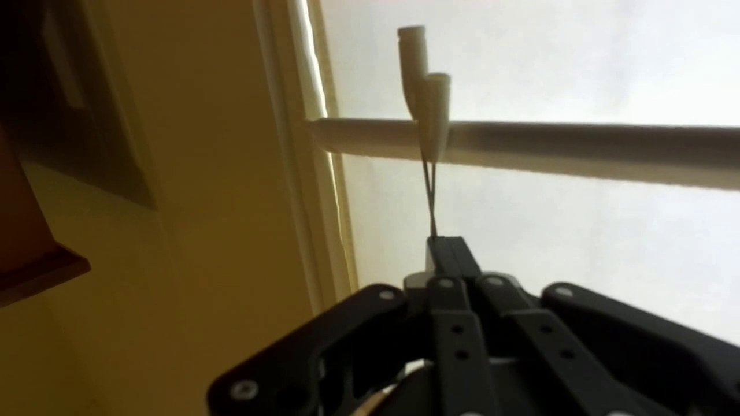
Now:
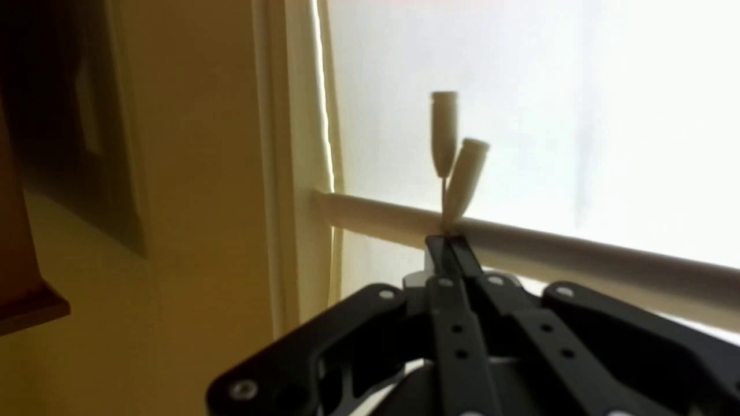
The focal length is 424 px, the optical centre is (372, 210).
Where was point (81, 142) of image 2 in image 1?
[62, 98]
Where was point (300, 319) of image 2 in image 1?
[327, 244]
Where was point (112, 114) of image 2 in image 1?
[90, 61]
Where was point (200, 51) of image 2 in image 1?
out of view
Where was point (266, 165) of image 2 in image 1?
[272, 87]
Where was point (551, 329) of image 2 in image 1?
on the gripper
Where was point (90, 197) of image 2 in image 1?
[83, 156]
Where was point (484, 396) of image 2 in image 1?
on the gripper
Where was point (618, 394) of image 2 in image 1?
on the gripper
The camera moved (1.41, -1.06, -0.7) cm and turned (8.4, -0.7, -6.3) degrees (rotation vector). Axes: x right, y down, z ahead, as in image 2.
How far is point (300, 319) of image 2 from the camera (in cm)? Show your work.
In image 1: (327, 244)
Lens distortion: small
With the camera's turn undone = (327, 244) rotated by (-8.4, 0.7, 6.3) degrees = (324, 303)
Shift in x = 324 − 300 = 24 px
Pixels from centre = 324 − 372 = -48 px
Depth = (focal length × move right − pixels from centre × move ahead) / shift = (424 × 1.41 − (-48) × (-0.7)) / 24 = (597.84 − 33.6) / 24 = 564.24 / 24 = 23.5 cm
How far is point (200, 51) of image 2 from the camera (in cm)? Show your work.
In image 1: out of view, so can't triangulate
Depth by eye ≈ 24.0 cm
